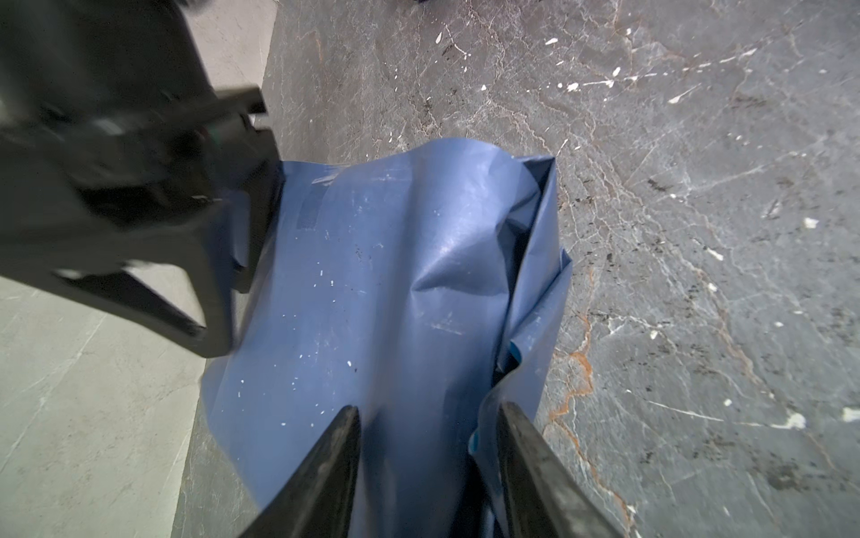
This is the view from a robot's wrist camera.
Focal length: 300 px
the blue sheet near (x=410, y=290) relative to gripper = left: 0.01 m / up: 0.04 m / forward: 0.01 m
